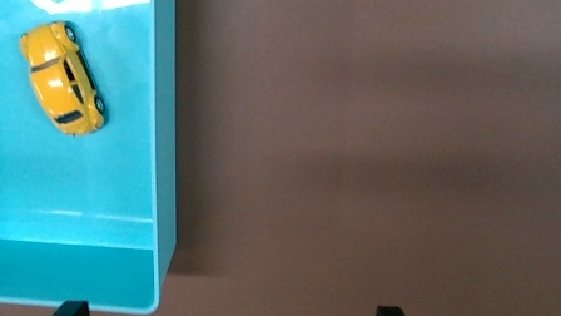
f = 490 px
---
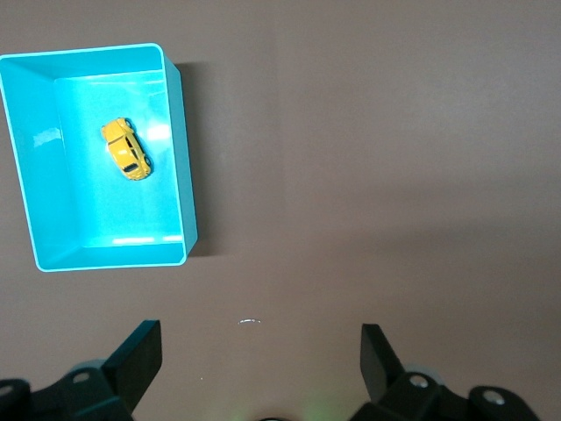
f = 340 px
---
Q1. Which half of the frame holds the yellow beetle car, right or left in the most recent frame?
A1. left

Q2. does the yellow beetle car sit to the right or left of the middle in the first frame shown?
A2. left

